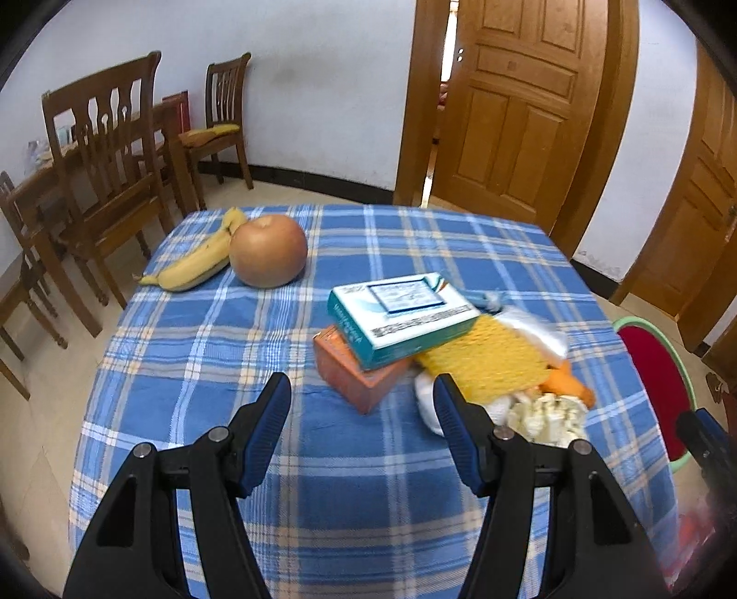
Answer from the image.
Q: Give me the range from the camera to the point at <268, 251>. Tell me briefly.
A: Close to 22.1 cm.
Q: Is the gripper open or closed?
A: It's open.
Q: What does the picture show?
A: Black gripper fingers reach over a cloth-covered table holding bananas, a round brown fruit, boxes and a pile of other items, with wooden chairs and doors behind.
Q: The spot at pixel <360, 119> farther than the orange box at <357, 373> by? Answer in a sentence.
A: It's 104.0 cm deeper.
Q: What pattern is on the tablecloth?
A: It has a blue and white plaid pattern with thin yellowish lines.
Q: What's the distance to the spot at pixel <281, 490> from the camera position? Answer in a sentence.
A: It's 14.0 cm away.
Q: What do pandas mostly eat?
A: Bamboo
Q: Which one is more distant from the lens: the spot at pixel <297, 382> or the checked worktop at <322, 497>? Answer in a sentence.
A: The spot at pixel <297, 382> is more distant.
